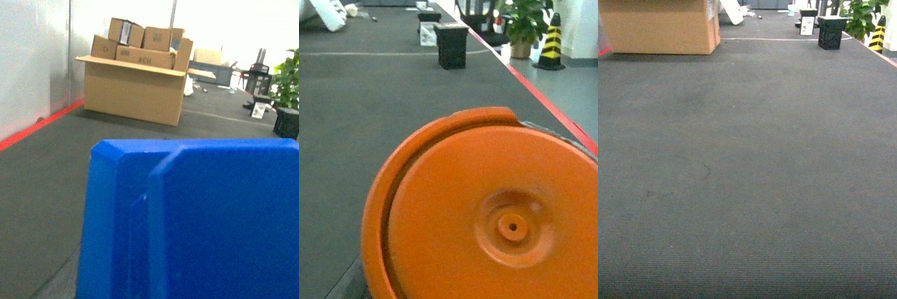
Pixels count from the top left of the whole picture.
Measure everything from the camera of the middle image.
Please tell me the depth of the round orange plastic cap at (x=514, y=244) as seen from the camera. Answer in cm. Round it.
7
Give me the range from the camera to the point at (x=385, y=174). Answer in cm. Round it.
7
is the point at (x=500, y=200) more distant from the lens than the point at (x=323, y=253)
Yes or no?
No
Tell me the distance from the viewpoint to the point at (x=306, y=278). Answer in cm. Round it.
42
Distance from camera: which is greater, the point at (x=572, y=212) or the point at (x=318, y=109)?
point at (x=318, y=109)
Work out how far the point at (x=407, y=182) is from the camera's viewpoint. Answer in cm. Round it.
7
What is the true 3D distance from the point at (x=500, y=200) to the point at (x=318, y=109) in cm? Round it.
92
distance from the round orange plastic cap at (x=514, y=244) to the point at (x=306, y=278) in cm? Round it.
42
